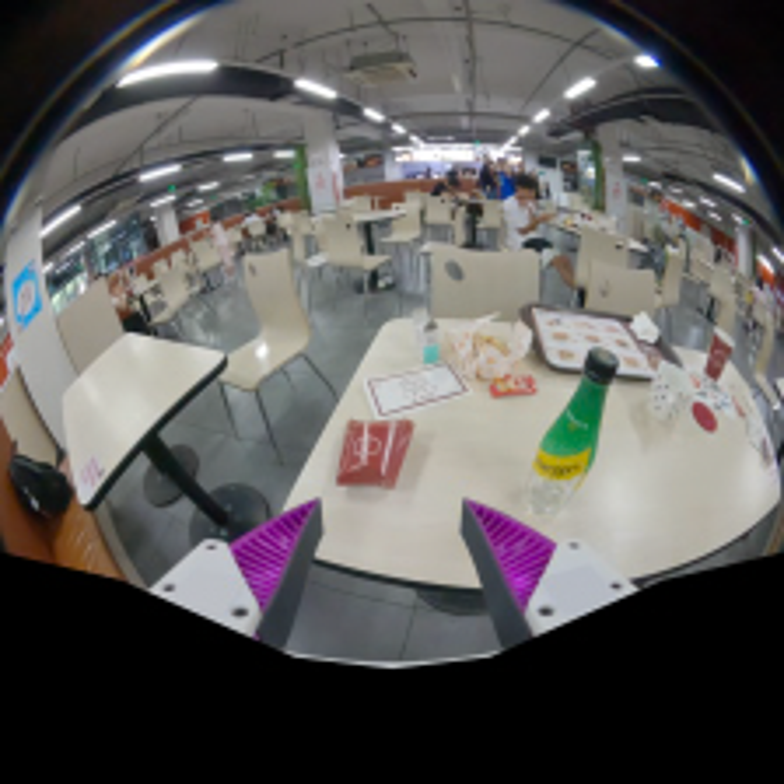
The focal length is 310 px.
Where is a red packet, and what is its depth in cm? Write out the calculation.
Pixel: (376, 449)
Opposite edges: (339, 450), (405, 455)
Size in the image = √((405 − 339)² + (455 − 450)²) = 66 px
Actual size ≈ 8.6 cm
Distance from the camera = focal length × actual size / size in the image = 310 × 8.6 / 66 = 40.4 cm
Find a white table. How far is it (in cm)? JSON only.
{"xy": [491, 491], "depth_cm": 35.0}
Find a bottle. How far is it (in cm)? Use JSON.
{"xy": [575, 421], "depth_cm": 24.3}
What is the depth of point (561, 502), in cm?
28.1
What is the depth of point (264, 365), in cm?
123.0
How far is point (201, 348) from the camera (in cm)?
75.0
